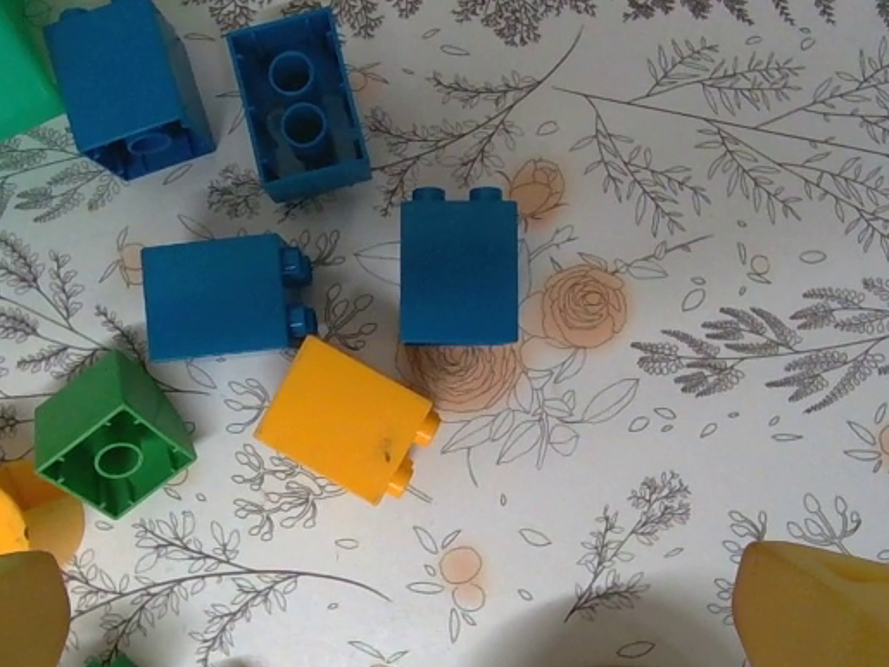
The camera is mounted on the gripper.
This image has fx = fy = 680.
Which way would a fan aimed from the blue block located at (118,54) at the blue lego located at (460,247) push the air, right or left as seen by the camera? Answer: Right
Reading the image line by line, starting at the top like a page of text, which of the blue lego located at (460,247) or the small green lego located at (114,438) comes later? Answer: The small green lego
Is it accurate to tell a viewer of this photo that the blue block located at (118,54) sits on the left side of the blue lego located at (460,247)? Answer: Yes
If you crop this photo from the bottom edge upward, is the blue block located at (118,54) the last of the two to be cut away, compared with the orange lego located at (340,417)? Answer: Yes
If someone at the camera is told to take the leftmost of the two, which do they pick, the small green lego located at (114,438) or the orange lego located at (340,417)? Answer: The small green lego
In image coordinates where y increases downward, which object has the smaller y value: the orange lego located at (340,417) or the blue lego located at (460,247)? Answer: The blue lego
